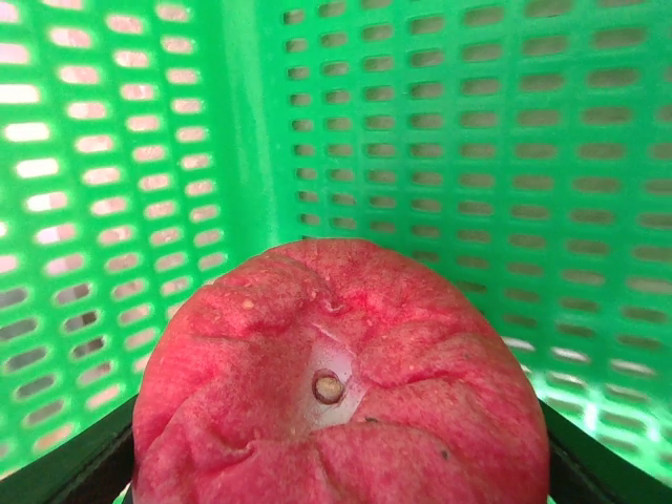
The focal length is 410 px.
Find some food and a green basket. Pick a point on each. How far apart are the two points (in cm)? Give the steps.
Food: at (332, 373), depth ≈ 8.3 cm
Green basket: at (484, 137), depth ≈ 8.9 cm
Gap in the image plane ≈ 5.9 cm
Depth gap = 8.9 − 8.3 = 0.6 cm
Distance = √(gap in the image plane² + depth gap²) = √(5.9² + 0.6²) = 5.9 cm
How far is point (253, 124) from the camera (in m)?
0.12
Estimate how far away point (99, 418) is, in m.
0.10
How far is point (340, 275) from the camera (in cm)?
9.3
